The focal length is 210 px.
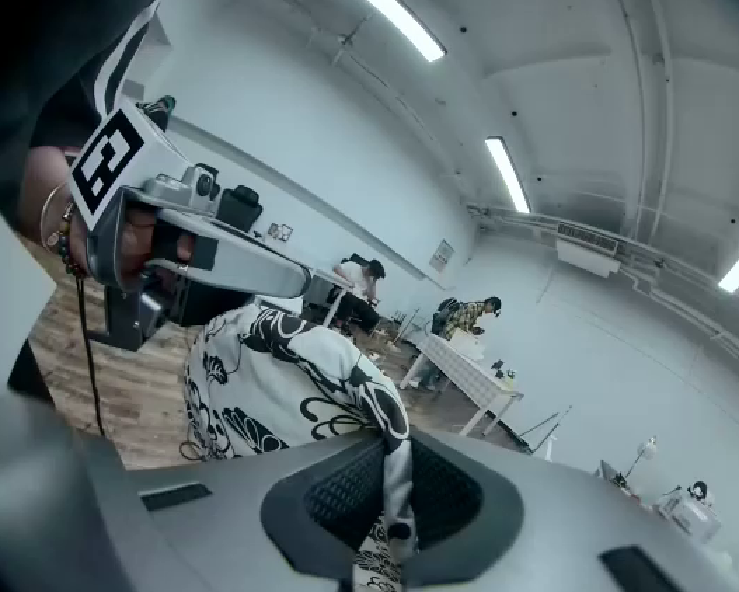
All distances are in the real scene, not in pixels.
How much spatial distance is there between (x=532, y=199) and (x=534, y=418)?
11.595 ft

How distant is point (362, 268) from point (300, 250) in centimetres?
92.2

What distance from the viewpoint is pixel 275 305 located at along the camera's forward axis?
164.4 centimetres

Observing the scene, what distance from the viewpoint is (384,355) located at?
3.126 meters

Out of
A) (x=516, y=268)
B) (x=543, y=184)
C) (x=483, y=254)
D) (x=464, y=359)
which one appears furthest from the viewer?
(x=483, y=254)

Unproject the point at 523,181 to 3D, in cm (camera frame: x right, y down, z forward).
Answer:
(227.4, -183.4, 255.0)

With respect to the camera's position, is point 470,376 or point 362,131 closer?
point 470,376

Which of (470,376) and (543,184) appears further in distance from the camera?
(543,184)

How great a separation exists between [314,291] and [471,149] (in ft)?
10.580

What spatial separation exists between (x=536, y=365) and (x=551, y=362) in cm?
25.0

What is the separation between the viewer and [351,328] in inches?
115.05

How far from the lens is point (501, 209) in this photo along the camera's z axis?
329.4 cm

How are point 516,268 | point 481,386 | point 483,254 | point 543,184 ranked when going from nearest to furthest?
point 481,386, point 543,184, point 516,268, point 483,254

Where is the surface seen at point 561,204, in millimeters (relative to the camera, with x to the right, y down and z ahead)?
(2867, -1525, 2361)

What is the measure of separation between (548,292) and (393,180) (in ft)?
10.318

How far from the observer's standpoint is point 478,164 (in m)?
2.836

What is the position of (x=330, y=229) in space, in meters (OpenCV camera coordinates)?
(-0.572, -0.959, 3.025)

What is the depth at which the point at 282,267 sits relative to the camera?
134mm

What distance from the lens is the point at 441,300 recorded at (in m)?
4.582

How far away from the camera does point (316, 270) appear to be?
7.043 feet

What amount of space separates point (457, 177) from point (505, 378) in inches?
119.41

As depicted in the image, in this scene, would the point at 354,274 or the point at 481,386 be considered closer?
the point at 481,386

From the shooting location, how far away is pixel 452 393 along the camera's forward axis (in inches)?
120.23
